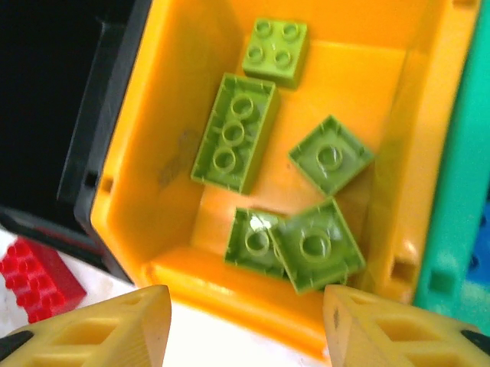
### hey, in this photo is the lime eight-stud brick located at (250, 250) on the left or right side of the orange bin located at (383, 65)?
Left.

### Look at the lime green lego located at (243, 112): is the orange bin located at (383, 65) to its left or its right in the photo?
Right.

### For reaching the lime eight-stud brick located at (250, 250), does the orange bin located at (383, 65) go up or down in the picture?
Down.

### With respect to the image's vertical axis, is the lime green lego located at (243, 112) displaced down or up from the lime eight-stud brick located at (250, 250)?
Up.

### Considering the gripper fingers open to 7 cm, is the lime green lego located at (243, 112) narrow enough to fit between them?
Yes.

